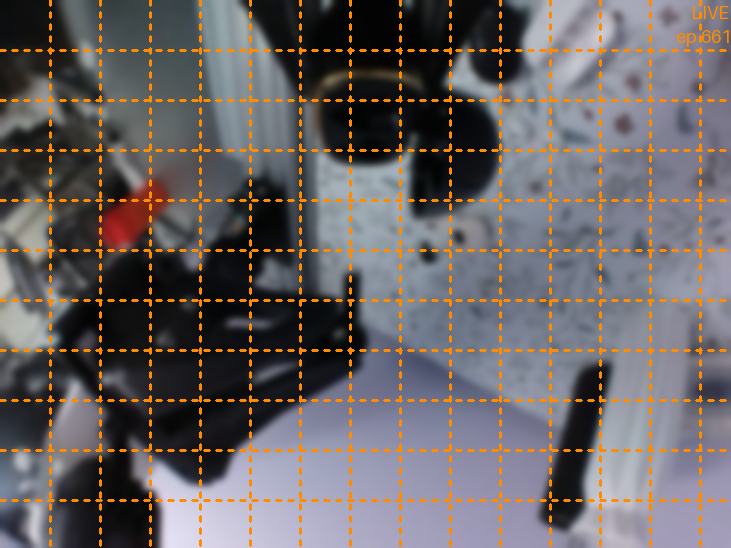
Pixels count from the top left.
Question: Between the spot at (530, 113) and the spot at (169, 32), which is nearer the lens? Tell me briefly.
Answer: The spot at (530, 113), by the look of it.

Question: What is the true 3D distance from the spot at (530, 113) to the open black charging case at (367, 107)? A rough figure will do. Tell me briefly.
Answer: About 26 cm apart.

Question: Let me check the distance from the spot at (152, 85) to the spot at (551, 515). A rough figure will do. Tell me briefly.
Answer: I'd say 81 cm.

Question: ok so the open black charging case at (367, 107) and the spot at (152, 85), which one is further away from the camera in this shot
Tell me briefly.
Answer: My answer is the spot at (152, 85).

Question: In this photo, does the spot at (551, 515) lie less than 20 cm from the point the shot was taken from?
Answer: nope

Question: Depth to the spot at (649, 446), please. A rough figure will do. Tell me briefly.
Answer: About 24 cm.

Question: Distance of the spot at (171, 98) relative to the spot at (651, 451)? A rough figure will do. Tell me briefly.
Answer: ~72 cm

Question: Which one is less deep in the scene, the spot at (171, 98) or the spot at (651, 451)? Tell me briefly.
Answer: Pretty sure it's the spot at (651, 451).

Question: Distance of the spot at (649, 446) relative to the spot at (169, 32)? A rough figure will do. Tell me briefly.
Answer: It comes to 69 cm.

